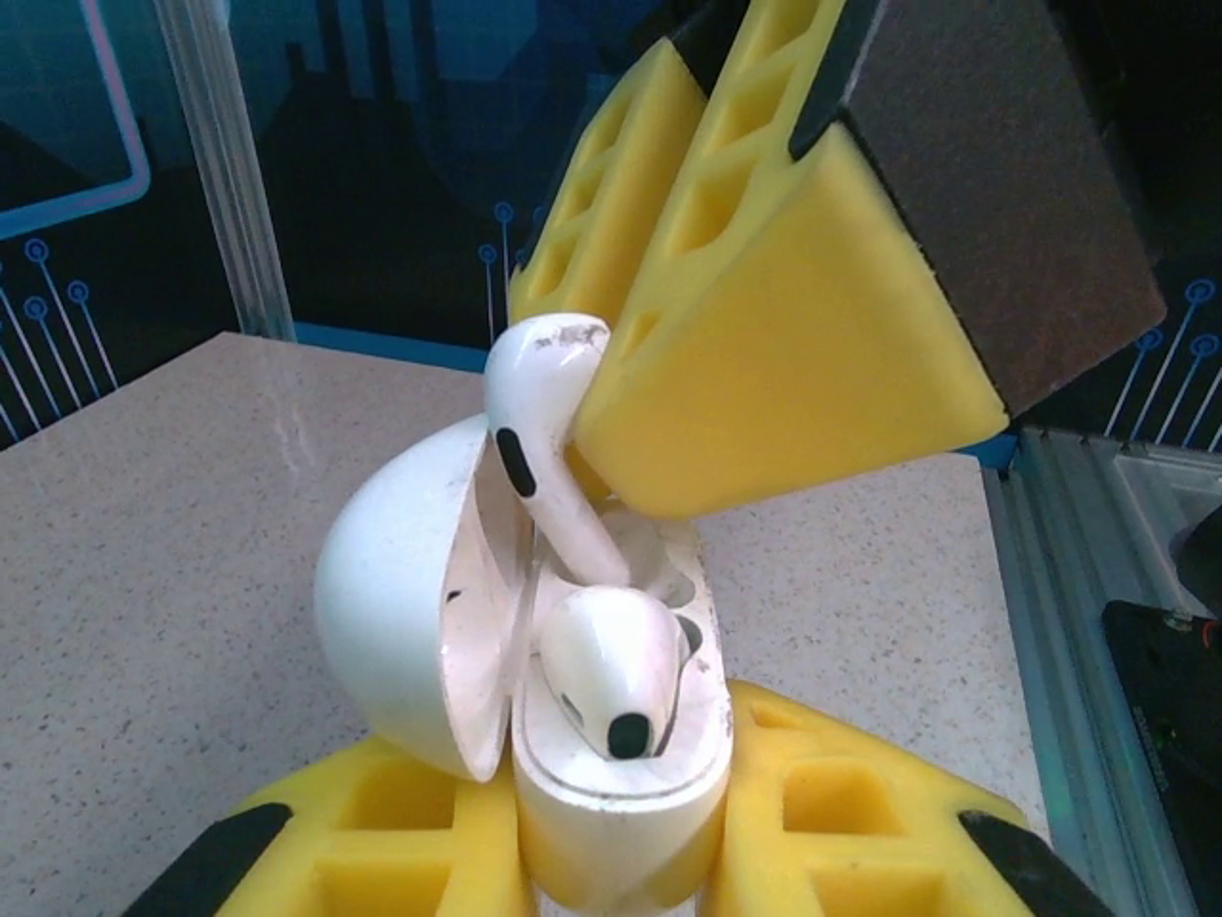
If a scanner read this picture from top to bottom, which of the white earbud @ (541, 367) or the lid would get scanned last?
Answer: The lid
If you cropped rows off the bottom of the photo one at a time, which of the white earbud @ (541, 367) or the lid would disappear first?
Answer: The lid
